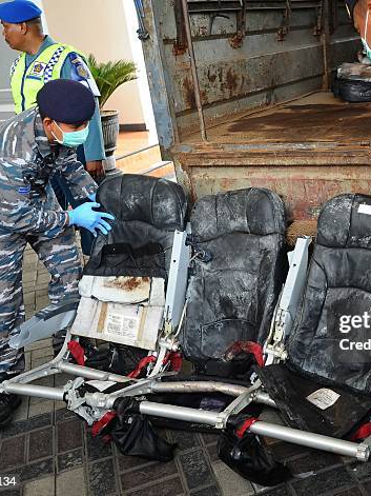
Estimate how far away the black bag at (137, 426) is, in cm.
243.0
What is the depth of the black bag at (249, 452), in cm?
223.0
